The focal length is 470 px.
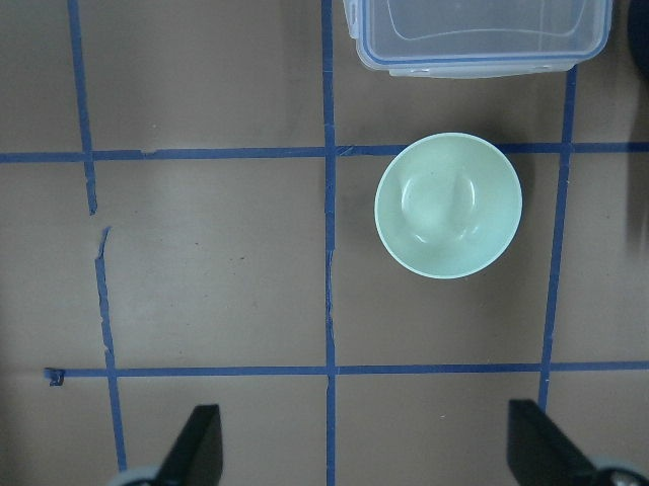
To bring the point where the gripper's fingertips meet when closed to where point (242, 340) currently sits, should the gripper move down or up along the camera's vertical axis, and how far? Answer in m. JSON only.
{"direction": "down", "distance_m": 0.047}

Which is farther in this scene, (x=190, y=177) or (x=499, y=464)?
(x=499, y=464)

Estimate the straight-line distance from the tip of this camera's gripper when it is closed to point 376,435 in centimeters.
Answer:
41.4

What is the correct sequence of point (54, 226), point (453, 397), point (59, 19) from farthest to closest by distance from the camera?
point (453, 397), point (54, 226), point (59, 19)

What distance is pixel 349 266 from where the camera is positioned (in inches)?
19.57

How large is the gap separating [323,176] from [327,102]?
7.2cm

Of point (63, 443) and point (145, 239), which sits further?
point (63, 443)

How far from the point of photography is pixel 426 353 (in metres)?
0.518

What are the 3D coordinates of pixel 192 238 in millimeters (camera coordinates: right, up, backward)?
(-139, 6, -490)

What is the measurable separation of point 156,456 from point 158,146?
0.354 metres

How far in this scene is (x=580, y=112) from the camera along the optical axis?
0.463 m

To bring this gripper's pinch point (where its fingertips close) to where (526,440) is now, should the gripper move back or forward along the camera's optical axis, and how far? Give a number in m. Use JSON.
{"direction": "back", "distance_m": 0.029}

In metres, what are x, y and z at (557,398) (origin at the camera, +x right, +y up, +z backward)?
(0.260, -0.173, -0.529)

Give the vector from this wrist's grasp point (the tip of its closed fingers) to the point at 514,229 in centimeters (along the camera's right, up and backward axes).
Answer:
(16.0, 7.2, -26.9)

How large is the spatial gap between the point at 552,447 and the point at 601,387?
1.616ft

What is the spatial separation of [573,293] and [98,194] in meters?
0.508

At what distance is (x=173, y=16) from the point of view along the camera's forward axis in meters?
0.446

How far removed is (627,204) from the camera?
0.482 metres

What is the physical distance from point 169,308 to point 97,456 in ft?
0.671

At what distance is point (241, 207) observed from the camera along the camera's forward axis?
19.04 inches

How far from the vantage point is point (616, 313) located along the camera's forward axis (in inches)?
19.97

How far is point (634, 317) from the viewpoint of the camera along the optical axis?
0.508 meters

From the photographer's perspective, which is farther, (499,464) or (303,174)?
(499,464)

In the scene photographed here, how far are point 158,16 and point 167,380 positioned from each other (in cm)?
37.7

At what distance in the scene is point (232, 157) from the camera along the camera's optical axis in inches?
18.64

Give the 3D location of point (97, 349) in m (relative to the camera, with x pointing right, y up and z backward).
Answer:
(-0.250, -0.116, -0.516)

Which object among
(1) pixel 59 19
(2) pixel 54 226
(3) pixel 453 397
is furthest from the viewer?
(3) pixel 453 397
